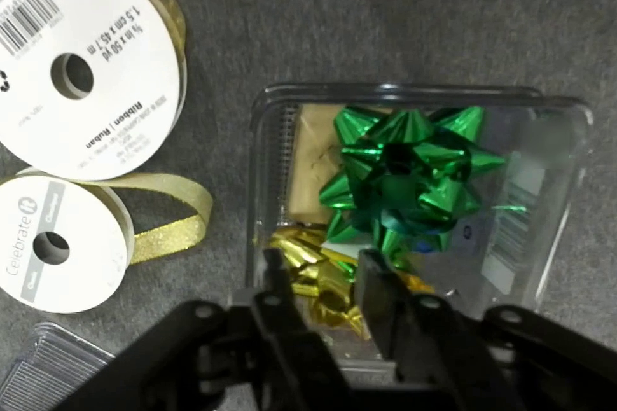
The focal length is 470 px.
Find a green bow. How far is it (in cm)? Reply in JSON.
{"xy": [398, 195], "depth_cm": 17.2}
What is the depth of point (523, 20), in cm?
21.6
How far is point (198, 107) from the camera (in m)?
0.237
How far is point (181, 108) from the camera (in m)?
0.237
